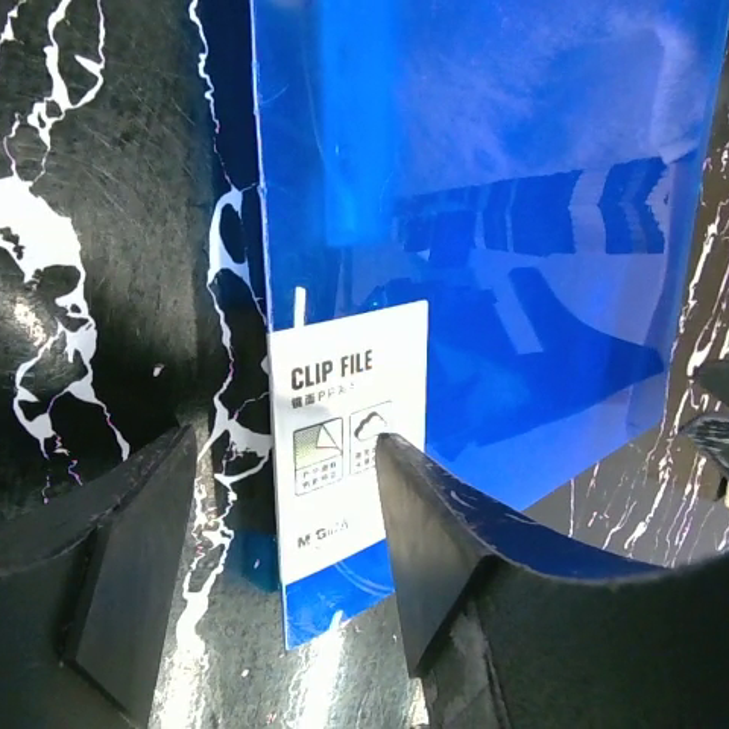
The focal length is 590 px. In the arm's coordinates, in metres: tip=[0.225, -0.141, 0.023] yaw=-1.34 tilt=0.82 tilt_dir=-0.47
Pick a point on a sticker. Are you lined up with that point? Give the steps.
Sticker: pixel (345, 375)
Spot straight below the gripper: (280, 446)
Error right in the picture: about 0.021 m
Error up in the picture: about 0.015 m
Picture right, in the arm's axes = (cos(yaw), sin(yaw)) = (cos(-1.34), sin(-1.34)) = (0.229, -0.973)
Picture up, in the arm's axes = (-sin(yaw), cos(yaw)) = (0.973, 0.229)
Move = error right * picture right + error up * picture up = 0.021 * (0.229, -0.973) + 0.015 * (0.973, 0.229) = (0.019, -0.017) m
Target = tip + move = (0.225, -0.141) + (0.019, -0.017) = (0.244, -0.158) m
Length of the move = sqrt(0.019^2 + (-0.017)^2) = 0.025 m
Lined up (within 0.02 m)? 0.025 >= 0.02, so no
